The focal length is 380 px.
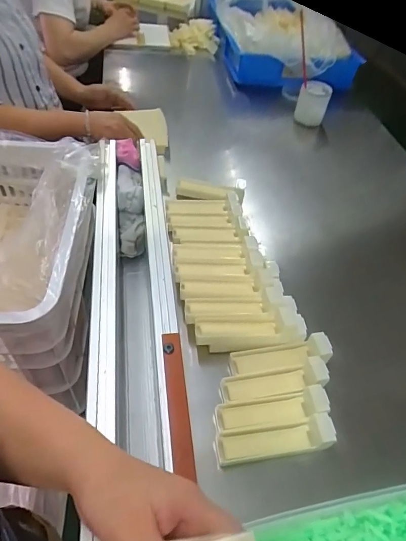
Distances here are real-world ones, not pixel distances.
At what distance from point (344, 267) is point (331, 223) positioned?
0.287m

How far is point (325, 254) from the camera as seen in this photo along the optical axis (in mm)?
1990

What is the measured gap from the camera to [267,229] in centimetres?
193.9

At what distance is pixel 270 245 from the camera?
6.627 ft

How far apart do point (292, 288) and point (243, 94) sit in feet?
3.902

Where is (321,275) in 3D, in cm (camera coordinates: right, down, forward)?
(64.0, 2.6, 206.0)

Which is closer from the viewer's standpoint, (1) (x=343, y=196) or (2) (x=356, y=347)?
(1) (x=343, y=196)

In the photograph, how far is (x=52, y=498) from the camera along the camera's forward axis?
0.668 meters

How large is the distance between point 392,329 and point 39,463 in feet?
7.138

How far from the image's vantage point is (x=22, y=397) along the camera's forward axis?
293 mm

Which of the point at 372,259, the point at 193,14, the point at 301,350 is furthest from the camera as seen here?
the point at 372,259

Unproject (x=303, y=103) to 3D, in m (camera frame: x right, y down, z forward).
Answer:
(0.276, -0.456, 1.040)

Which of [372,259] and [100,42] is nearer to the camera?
[100,42]

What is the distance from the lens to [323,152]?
1.467 metres

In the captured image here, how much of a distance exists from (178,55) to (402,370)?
1967 millimetres

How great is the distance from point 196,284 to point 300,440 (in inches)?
10.49

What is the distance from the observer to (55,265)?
1.551ft

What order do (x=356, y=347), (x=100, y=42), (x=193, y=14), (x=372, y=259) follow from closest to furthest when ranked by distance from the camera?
(x=100, y=42) → (x=193, y=14) → (x=372, y=259) → (x=356, y=347)

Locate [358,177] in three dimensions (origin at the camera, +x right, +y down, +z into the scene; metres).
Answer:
(0.661, -0.394, 1.616)

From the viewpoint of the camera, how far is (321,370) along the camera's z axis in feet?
1.712

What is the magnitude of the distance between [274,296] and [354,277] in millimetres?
1586

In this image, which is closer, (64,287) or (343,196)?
(64,287)

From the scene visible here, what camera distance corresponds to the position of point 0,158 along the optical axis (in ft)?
2.112
